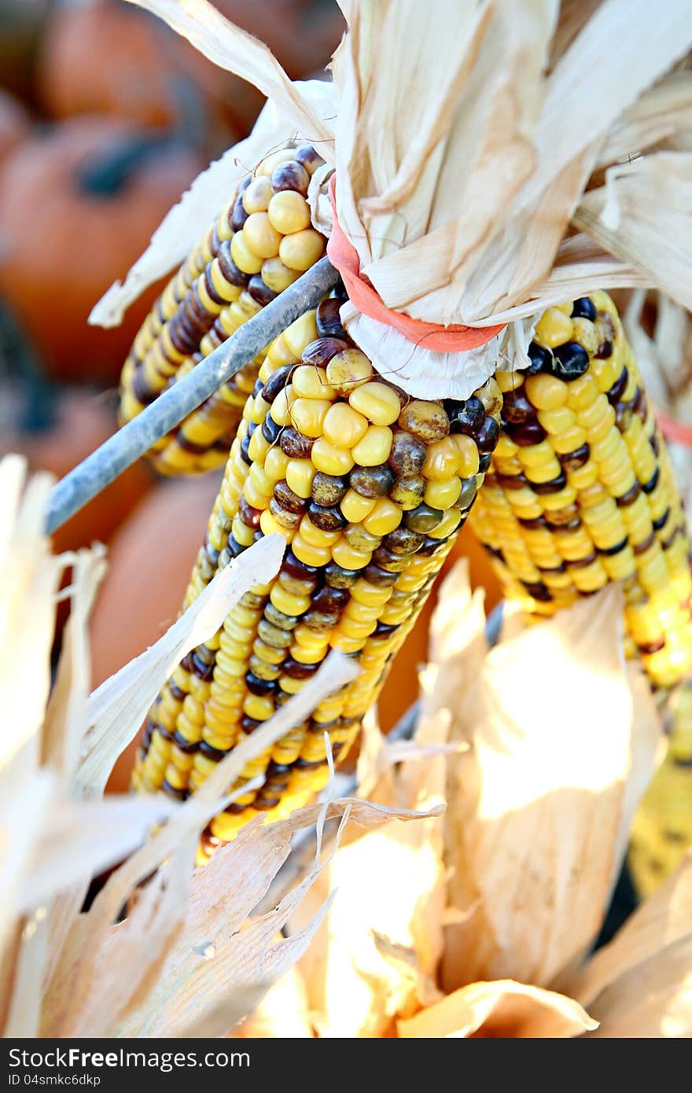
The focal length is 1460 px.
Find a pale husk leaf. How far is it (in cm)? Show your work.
Position in the image: (543, 795)
Endpoints: (507, 975), (579, 605)
Apparent size = sqrt((579 - 507)^2 + (975 - 605)^2) = 377 px
Physical size: about 12.0 cm
Depth = focal length * physical size / apparent size = 1460 * 12.0 / 377 = 46.5 cm
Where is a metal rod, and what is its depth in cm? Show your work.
Position in the image: (187, 394)
Endpoints: (47, 516), (331, 266)
Apparent size = sqrt((331 - 47)^2 + (516 - 266)^2) = 378 px
Physical size: about 8.2 cm
Depth = focal length * physical size / apparent size = 1460 * 8.2 / 378 = 31.7 cm
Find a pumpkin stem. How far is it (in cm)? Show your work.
Position in the image: (118, 164)
Endpoints: (80, 190), (167, 134)
Apparent size = sqrt((167 - 80)^2 + (190 - 134)^2) = 103 px
Physical size: about 7.6 cm
Depth = focal length * physical size / apparent size = 1460 * 7.6 / 103 = 107.7 cm
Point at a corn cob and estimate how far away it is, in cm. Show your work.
Position in the image: (335, 565)
Endpoints: (207, 849), (387, 381)
Apparent size = sqrt((387 - 207)^2 + (849 - 381)^2) = 501 px
Physical size: about 12.6 cm
Depth = focal length * physical size / apparent size = 1460 * 12.6 / 501 = 36.7 cm
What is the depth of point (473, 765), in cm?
47.2
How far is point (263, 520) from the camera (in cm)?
36.9
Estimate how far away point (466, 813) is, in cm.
47.2
